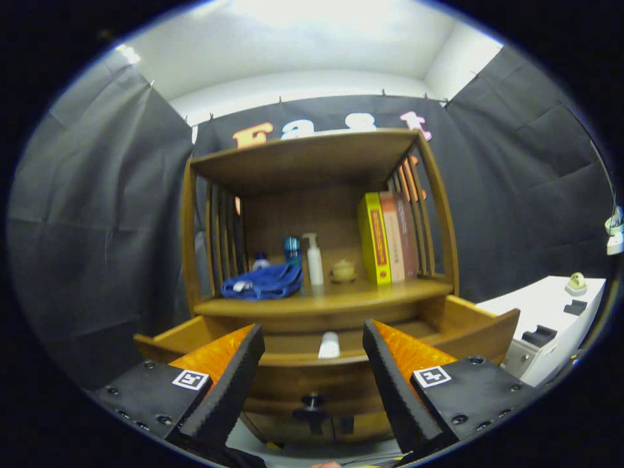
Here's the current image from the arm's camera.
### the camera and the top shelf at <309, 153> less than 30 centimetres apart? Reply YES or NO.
NO.

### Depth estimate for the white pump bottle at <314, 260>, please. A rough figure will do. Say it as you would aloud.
Seventy centimetres.

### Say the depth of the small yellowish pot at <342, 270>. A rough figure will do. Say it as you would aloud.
Sixty-four centimetres.

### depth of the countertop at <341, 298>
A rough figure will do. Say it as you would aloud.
Forty-three centimetres.

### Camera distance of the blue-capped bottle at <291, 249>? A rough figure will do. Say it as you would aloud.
Sixty-nine centimetres.

